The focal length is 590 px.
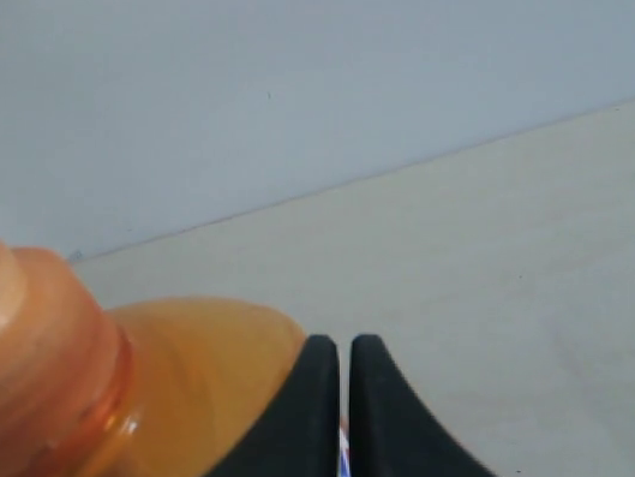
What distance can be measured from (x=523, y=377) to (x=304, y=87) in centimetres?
26.4

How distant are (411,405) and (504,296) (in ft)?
0.99

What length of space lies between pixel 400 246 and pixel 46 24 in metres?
0.29

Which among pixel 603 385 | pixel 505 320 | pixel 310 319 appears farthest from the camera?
pixel 310 319

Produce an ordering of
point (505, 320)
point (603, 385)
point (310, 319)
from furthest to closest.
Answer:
point (310, 319) > point (505, 320) > point (603, 385)

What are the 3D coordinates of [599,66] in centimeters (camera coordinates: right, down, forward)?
(23.1, -14.1, 47.5)

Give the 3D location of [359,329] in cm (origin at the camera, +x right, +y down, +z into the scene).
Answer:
(2.7, 5.9, 38.6)

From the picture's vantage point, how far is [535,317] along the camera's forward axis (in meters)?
0.35

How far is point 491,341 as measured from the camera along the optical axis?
350mm

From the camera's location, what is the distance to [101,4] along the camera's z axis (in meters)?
0.40

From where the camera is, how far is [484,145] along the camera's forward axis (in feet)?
1.67

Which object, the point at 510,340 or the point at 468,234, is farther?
the point at 468,234

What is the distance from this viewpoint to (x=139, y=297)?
0.48m

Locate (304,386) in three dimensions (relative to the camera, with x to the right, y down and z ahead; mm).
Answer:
(-2, 23, 95)

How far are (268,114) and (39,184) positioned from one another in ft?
0.63

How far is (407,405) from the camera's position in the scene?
0.09 metres

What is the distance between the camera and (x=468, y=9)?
0.43 meters

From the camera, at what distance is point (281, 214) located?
515mm

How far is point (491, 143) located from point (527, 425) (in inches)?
10.82

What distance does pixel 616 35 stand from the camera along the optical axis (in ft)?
1.50

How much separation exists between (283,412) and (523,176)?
0.42 metres

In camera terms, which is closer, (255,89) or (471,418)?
(471,418)

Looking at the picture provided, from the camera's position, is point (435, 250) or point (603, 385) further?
point (435, 250)
